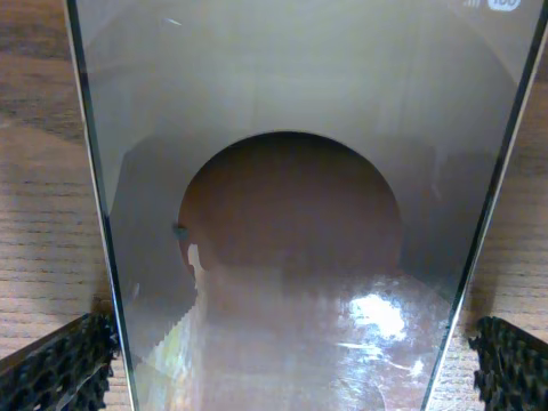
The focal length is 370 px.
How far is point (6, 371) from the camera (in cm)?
6.6
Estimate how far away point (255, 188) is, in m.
0.076
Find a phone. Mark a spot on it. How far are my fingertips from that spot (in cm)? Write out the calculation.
Where the fingertips would meet: at (300, 337), depth: about 9.5 cm
Phone: at (303, 123), depth: about 7.1 cm
Forward = object depth - fingertip depth = 7.1 - 9.5 = -2.4 cm
Right of the fingertips: about 0.1 cm
Down from the fingertips: about -4.9 cm
Total distance = sqrt(forward^2 + right^2 + down^2) = sqrt((-2.4)^2 + 0.1^2 + (-4.9)^2) = 5.5 cm
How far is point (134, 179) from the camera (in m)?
0.075
